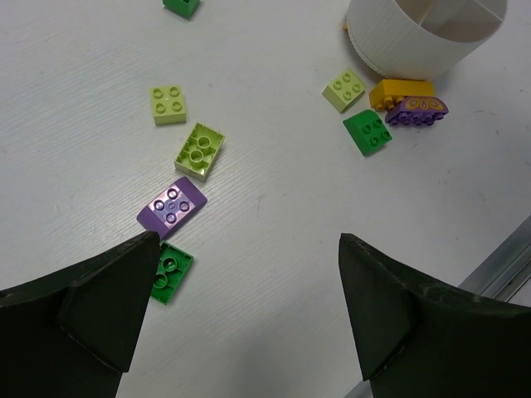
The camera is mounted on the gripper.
For the next grasp on the purple brick at x=176, y=205, shift left or shift right?
[1] right
[2] left
[2]
Relative to my fingertips, how far to the side is the green brick at x=366, y=128?
[1] 12.3 centimeters left
[2] 12.3 centimeters right
[2]
